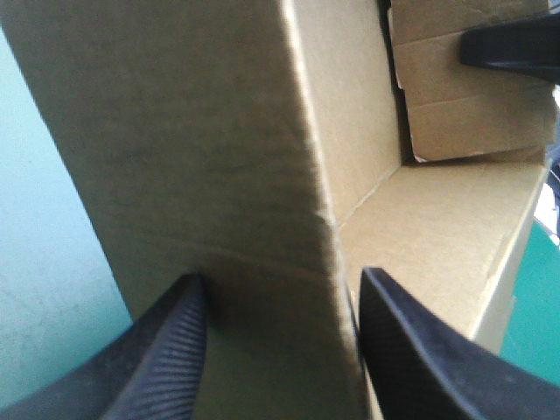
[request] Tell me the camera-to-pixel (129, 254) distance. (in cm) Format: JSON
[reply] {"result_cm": 13.6}
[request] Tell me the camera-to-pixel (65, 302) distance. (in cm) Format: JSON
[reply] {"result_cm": 35.8}
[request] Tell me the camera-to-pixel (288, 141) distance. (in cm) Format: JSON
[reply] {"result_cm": 8.4}
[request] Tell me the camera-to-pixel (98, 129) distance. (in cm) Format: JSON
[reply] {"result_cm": 11.9}
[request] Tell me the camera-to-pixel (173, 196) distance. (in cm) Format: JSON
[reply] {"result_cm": 11.1}
